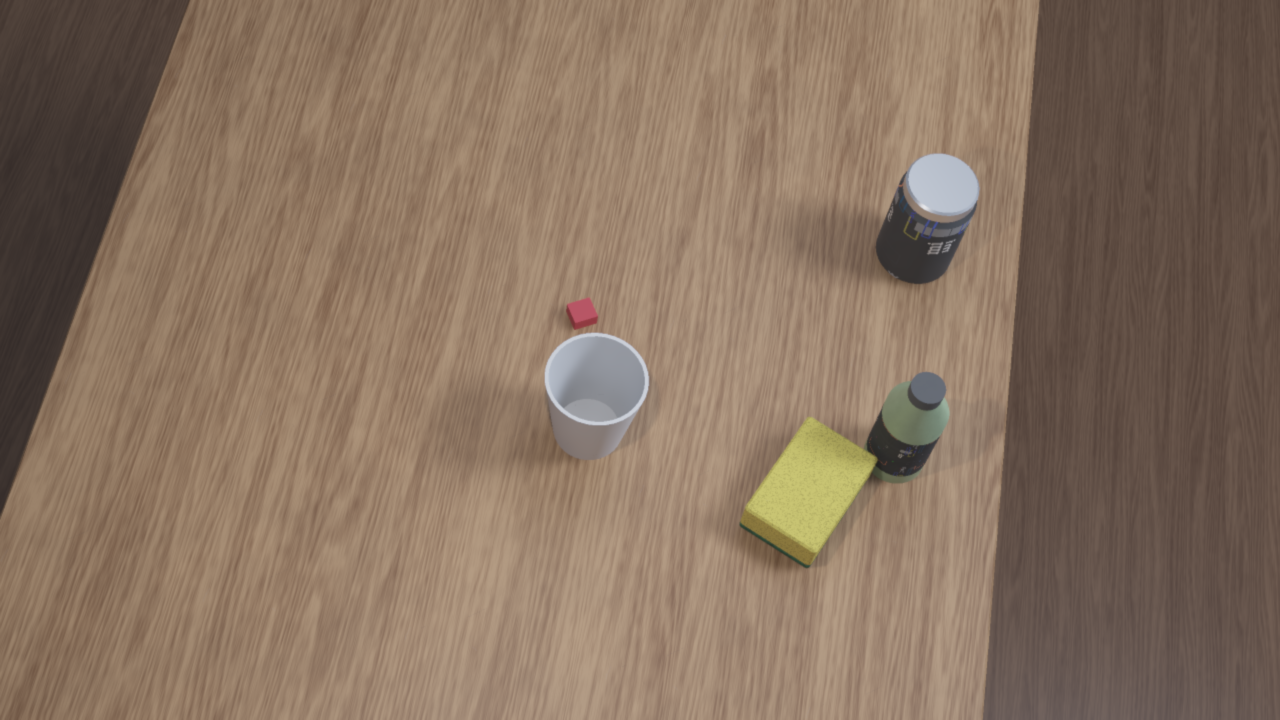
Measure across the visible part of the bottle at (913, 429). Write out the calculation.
True size ≈ 5.5 cm
Endpoints: (879, 412), (937, 441)
Size in the image = √((937 − 879)² + (441 − 412)²) = 65 px
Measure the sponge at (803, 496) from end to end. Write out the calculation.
True size ≈ 11.5 cm
Endpoints: (771, 546), (843, 437)
Size in the image = √((843 − 771)² + (546 − 437)²) = 131 px
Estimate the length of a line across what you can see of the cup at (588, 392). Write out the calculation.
True size ≈ 10.6 cm
Endpoints: (559, 445), (619, 339)
Size in the image = √((619 − 559)² + (445 − 339)²) = 122 px
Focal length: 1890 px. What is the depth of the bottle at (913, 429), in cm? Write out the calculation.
Distance = focal length × true size ÷ size in the image = 1890 × 5.5 ÷ 65 = 159.9 cm
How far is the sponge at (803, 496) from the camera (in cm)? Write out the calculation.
Distance = focal length × true size ÷ size in the image = 1890 × 11.5 ÷ 131 = 165.9 cm
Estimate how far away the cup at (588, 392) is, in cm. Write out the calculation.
Distance = focal length × true size ÷ size in the image = 1890 × 10.6 ÷ 122 = 164.2 cm
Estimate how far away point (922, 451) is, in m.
1.618
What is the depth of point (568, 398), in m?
1.664
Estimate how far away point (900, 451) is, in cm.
161.9
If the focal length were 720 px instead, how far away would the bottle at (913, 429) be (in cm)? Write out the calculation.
Distance = focal length × true size ÷ size in the image = 720 × 5.5 ÷ 65 = 60.9 cm
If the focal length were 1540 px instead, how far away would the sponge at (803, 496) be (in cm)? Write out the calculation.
Distance = focal length × true size ÷ size in the image = 1540 × 11.5 ÷ 131 = 135.2 cm
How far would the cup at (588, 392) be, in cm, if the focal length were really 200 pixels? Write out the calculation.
Distance = focal length × true size ÷ size in the image = 200 × 10.6 ÷ 122 = 17.4 cm
